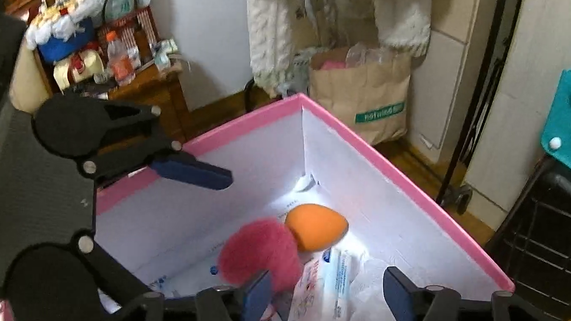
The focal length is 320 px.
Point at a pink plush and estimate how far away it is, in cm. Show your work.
Location: (261, 246)
Endpoints: (218, 266), (297, 250)
Span in the image = √((297 - 218)² + (266 - 250)²) = 81 px
Real span ≈ 6.0 cm
Distance from the camera = focal length × real span / span in the image = 320 × 6.0 / 81 = 23.7 cm
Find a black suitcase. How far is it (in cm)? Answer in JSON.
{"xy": [567, 246], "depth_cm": 54.0}
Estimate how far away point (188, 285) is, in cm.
24.3
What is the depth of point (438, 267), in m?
0.183
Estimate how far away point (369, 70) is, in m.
0.835
